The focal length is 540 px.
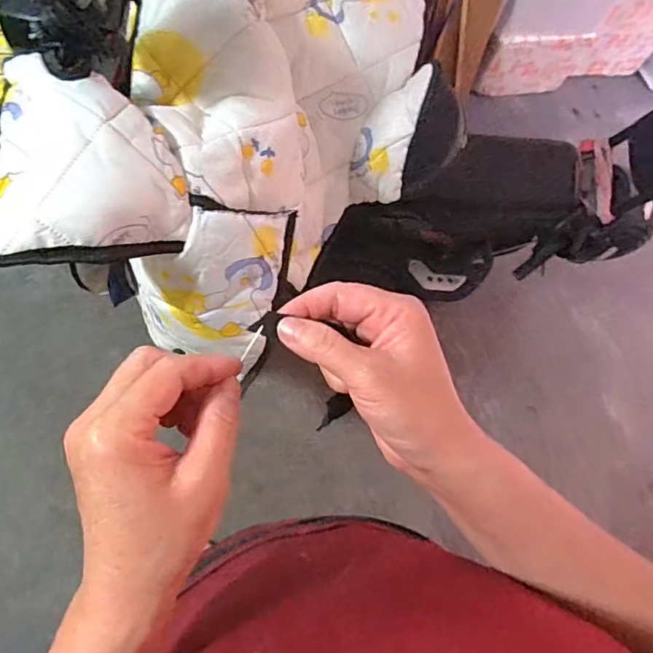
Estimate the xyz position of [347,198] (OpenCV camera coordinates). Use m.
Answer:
(0.035, -0.229, 0.952)

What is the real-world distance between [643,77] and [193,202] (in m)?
2.082

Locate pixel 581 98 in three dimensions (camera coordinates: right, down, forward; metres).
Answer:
(0.912, -0.832, 2.004)

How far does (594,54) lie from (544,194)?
3.429ft

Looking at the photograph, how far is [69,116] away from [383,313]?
17.59 inches

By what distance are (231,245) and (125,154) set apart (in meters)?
0.167

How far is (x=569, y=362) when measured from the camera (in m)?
1.682

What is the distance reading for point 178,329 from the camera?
2.604 ft

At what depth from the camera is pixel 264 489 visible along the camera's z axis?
1.383 metres

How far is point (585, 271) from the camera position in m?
1.744

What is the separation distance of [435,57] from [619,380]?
1109mm

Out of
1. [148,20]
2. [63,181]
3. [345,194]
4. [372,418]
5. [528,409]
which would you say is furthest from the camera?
[528,409]

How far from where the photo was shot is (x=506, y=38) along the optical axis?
5.646 ft

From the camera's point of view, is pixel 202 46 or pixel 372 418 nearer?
pixel 372 418

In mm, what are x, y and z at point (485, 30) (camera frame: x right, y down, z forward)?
(480, -909, 1649)

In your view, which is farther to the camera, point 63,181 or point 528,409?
point 528,409

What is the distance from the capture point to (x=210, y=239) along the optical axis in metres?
0.642

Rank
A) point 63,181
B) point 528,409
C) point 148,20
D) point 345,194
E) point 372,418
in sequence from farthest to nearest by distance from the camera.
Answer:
1. point 528,409
2. point 345,194
3. point 148,20
4. point 63,181
5. point 372,418

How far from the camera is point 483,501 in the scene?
315mm

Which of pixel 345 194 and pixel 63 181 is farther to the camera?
pixel 345 194

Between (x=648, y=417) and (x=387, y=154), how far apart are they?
1278 mm

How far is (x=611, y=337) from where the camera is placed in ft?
5.726

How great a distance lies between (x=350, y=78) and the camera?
0.889 meters
